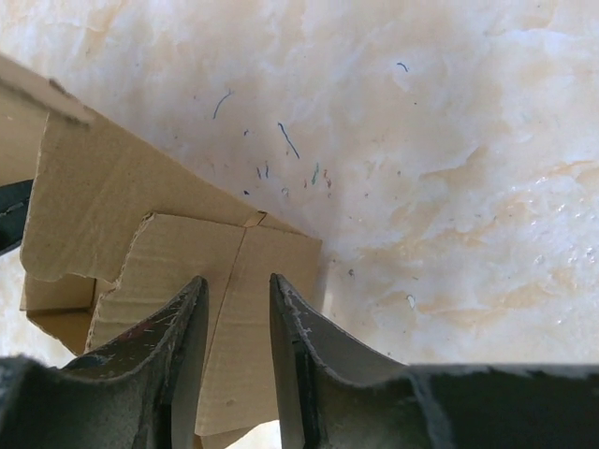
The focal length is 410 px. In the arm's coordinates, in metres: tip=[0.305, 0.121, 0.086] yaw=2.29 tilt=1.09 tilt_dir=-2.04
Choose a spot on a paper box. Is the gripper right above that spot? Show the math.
Paper box: at (133, 228)
Going straight down, the gripper lands at: (316, 278)
Error right in the picture ≈ -0.016 m
Error up in the picture ≈ 0.018 m
Picture right, in the arm's axes = (cos(yaw), sin(yaw)) = (cos(2.29), sin(2.29)) = (-0.659, 0.752)
Picture up, in the arm's axes = (-sin(yaw), cos(yaw)) = (-0.752, -0.659)
Move = error right × picture right + error up × picture up = -0.016 × (-0.659, 0.752) + 0.018 × (-0.752, -0.659) = (-0.003, -0.024) m
Goal = tip + move = (0.305, 0.121) + (-0.003, -0.024) = (0.302, 0.097) m
Distance to move = √((-0.003)² + (-0.024)²) = 0.024 m
Lined up (within 0.02 m)? 0.024 ≥ 0.02, so no
